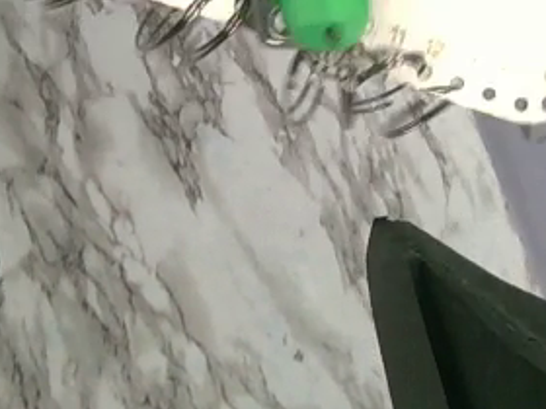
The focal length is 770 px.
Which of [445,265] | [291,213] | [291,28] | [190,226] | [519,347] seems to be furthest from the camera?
[291,213]

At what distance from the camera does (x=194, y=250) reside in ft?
1.368

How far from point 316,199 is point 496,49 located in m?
0.301

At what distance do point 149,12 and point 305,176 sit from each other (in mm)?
144

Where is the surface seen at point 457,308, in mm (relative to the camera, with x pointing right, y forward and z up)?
(23, 101, -13)

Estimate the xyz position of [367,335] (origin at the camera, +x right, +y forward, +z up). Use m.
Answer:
(0.058, 0.491, -0.081)

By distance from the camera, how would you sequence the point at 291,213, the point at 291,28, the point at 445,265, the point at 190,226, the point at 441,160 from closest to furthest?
the point at 445,265 < the point at 291,28 < the point at 190,226 < the point at 291,213 < the point at 441,160

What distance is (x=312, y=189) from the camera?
0.497 m

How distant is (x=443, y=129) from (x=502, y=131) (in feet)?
0.238

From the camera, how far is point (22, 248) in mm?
349

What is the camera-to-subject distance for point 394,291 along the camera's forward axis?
0.135m

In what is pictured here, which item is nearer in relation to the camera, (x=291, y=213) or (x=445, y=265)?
(x=445, y=265)

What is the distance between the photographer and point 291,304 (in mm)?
456

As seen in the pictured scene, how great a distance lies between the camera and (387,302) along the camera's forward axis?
14.0 centimetres

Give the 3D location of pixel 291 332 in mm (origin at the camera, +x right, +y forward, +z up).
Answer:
(10, 450, -73)

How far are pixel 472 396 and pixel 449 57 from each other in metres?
0.118

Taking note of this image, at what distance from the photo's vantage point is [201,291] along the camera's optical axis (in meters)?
0.413

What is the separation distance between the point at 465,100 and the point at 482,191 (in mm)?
454

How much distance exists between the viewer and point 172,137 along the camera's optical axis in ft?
1.409

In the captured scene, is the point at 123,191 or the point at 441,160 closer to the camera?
the point at 123,191

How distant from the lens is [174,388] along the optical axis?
385 mm

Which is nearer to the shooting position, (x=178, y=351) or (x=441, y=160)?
(x=178, y=351)
